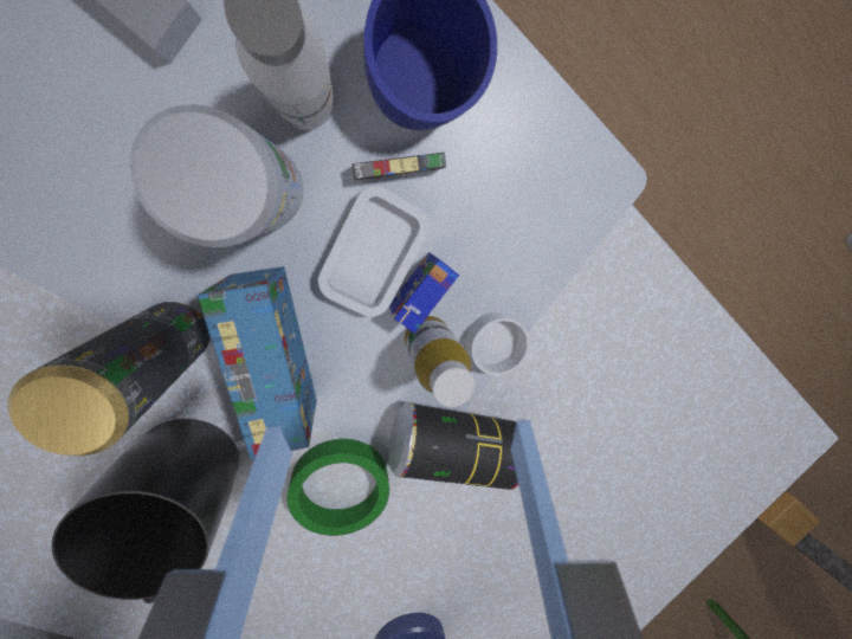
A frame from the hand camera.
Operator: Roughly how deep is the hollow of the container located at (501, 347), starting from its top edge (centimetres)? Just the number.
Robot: 2.0
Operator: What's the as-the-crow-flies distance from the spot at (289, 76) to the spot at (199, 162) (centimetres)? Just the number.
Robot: 6.0
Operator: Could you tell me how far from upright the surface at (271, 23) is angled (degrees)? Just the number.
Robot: 90
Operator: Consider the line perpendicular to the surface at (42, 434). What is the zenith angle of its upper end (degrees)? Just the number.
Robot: 0
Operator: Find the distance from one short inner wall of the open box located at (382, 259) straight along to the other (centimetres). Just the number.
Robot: 8.4
